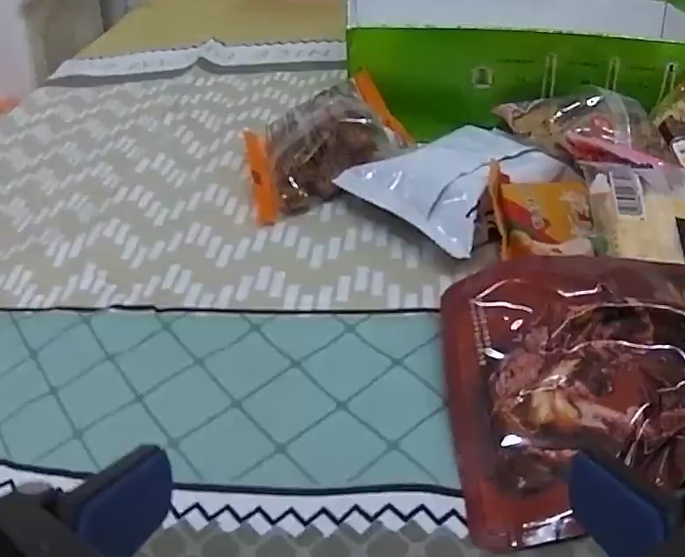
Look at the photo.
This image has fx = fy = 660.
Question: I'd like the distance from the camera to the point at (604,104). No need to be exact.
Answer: about 12in

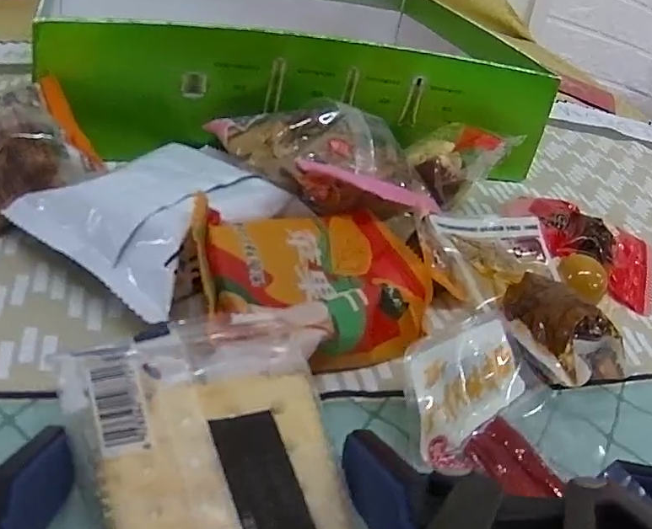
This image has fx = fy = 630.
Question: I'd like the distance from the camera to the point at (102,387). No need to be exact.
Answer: about 6in

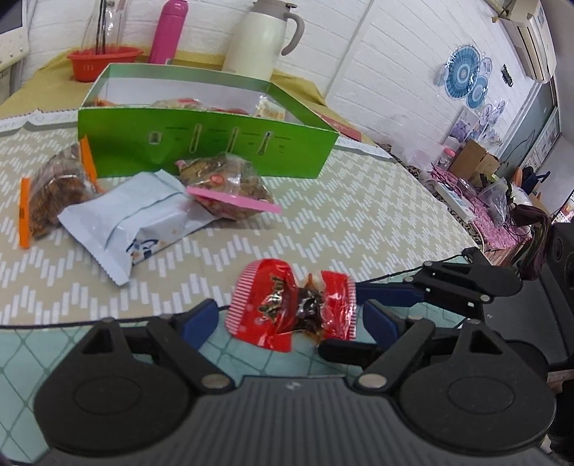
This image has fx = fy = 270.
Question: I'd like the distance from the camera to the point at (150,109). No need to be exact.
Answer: about 7in

